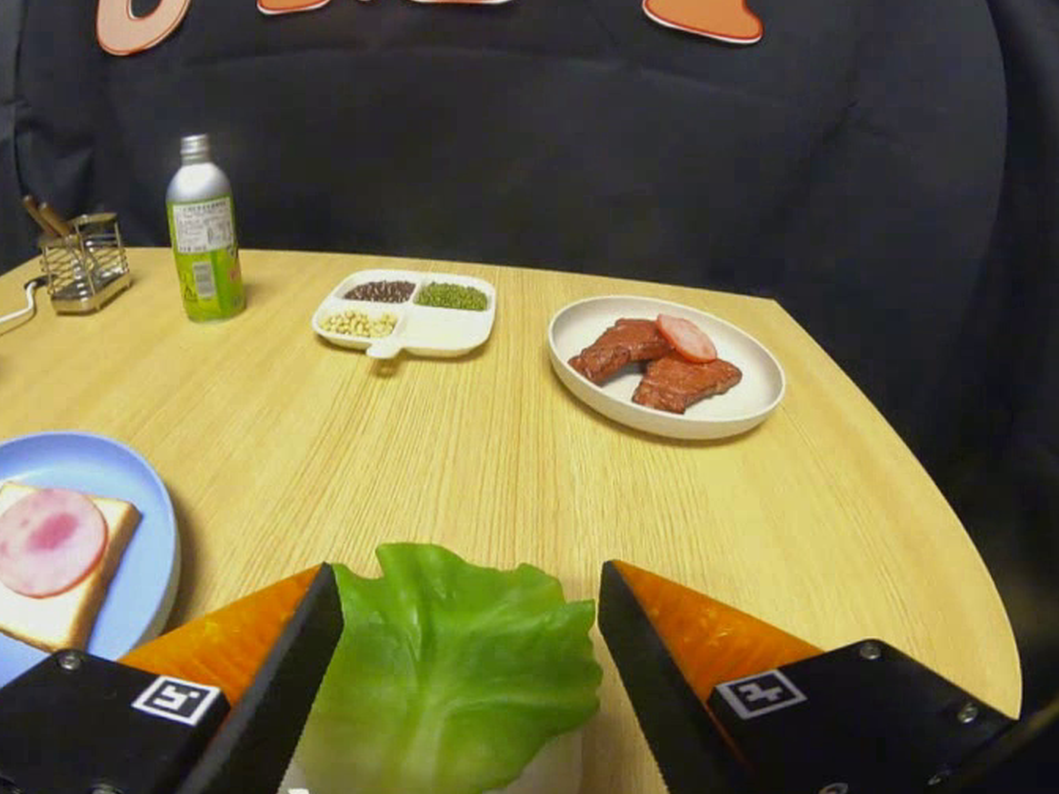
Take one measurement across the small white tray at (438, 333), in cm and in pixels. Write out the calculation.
Actual size ≈ 16.9 cm
Edge pixels: (312, 314), (495, 314)
Apparent size = 495 − 312 = 183 px
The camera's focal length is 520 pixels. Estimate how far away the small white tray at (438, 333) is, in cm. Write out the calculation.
Distance = focal length × actual size ÷ apparent size = 520 × 16.9 ÷ 183 = 48.0 cm
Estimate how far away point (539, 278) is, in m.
0.621
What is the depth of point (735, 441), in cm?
34.0
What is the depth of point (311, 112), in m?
0.623
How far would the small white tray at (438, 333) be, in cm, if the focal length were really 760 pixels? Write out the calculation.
Distance = focal length × actual size ÷ apparent size = 760 × 16.9 ÷ 183 = 70.2 cm
